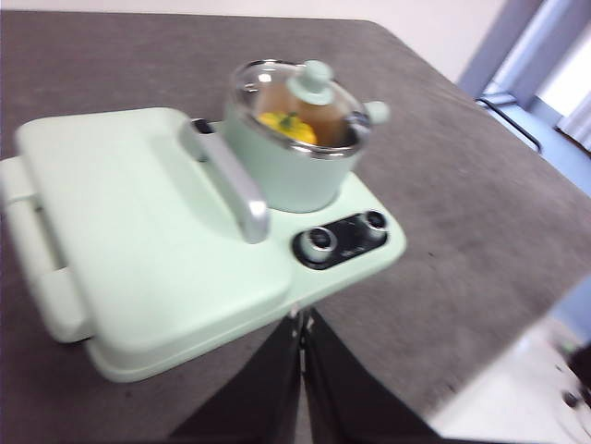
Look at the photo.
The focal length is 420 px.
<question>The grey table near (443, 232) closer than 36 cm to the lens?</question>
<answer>no</answer>
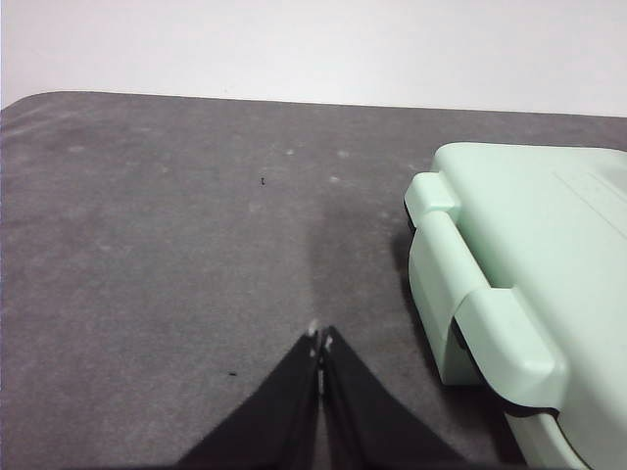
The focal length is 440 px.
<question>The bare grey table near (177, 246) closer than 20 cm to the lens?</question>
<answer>no</answer>
